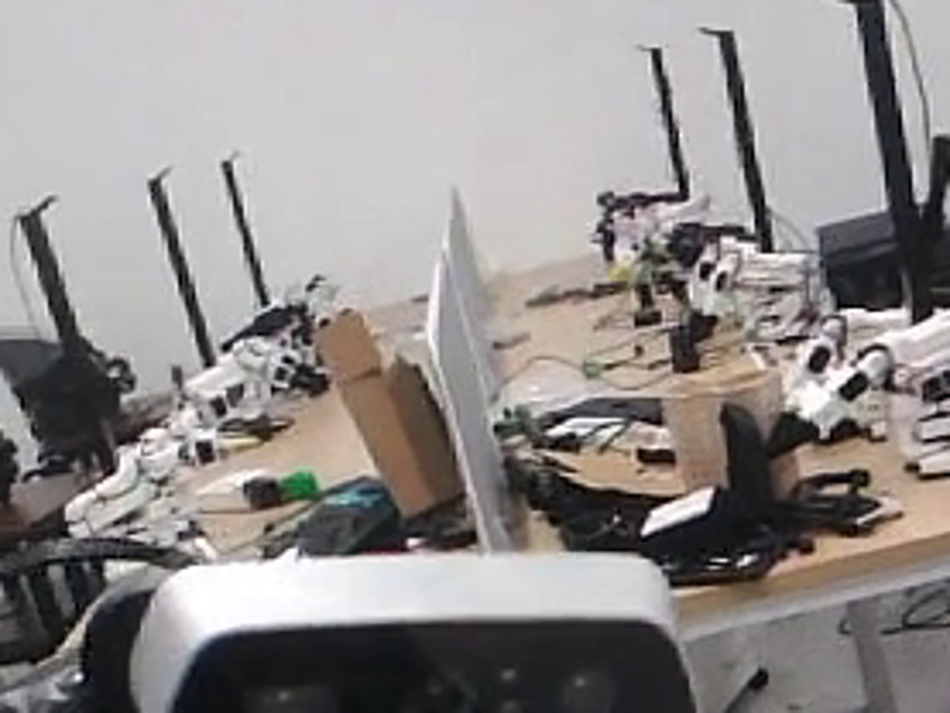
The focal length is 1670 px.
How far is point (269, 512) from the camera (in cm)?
274.7
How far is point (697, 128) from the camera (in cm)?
445.0
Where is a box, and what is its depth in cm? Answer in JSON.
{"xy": [389, 402], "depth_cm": 227.6}
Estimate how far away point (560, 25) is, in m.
4.512
